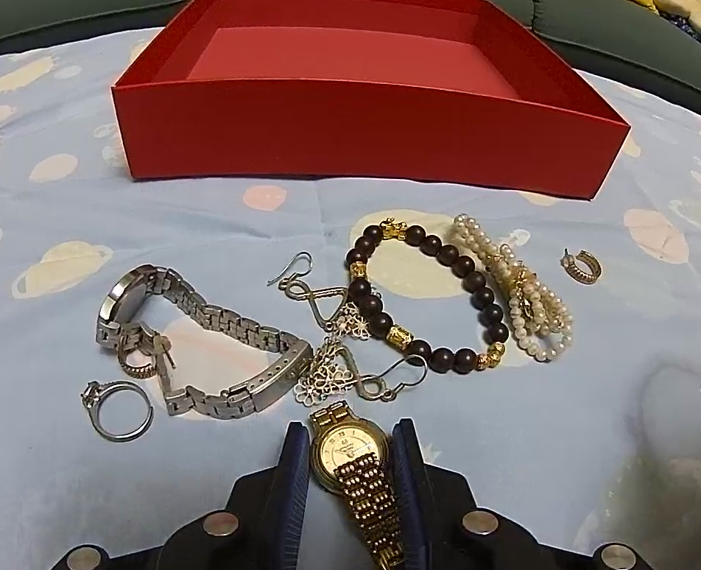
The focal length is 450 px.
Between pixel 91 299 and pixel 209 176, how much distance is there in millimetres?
81

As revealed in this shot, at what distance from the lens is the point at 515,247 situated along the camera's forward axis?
0.190 meters

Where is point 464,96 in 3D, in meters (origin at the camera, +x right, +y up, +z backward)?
(0.047, 0.080, -0.176)

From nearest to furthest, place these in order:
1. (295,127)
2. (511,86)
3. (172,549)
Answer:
(172,549)
(295,127)
(511,86)

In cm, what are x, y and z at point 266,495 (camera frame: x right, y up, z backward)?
(-1.7, -4.2, -8.4)

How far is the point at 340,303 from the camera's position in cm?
16.1

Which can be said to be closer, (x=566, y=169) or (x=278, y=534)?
(x=278, y=534)

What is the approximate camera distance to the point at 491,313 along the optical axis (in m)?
0.159

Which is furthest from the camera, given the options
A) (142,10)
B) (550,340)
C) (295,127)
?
(142,10)

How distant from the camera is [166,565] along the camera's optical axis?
0.191 feet

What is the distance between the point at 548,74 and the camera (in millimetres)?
258

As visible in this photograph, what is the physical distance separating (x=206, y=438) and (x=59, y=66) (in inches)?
14.30

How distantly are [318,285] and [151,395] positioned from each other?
70mm

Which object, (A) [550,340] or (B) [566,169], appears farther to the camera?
(B) [566,169]

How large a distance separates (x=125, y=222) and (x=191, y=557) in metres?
0.156

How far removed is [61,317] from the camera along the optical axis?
0.144m

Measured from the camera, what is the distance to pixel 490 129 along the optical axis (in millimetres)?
190

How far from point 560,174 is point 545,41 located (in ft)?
2.693

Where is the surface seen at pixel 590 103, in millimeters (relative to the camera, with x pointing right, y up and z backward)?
(133, 104, -216)

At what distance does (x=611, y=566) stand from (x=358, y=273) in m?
0.127

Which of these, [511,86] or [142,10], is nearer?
[511,86]

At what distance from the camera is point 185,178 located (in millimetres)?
201

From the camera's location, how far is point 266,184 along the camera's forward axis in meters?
0.202
